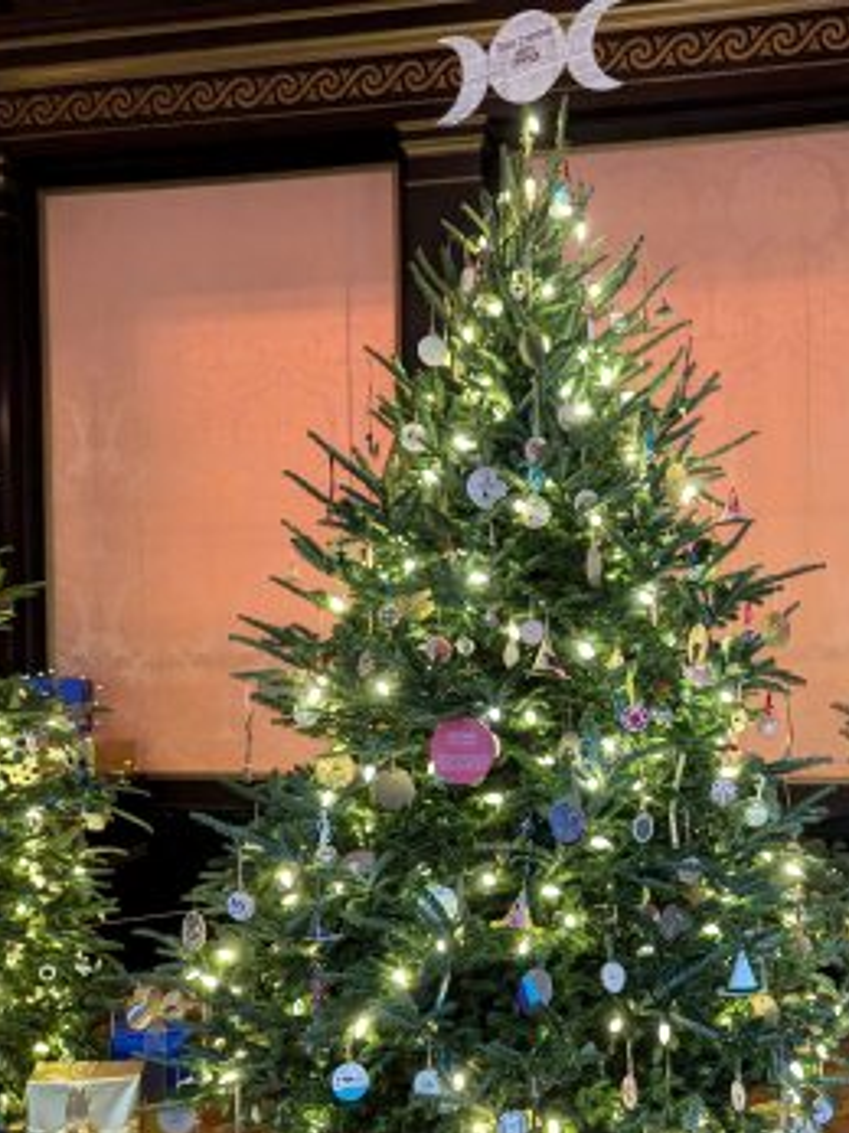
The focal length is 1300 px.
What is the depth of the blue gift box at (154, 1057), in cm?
387.9
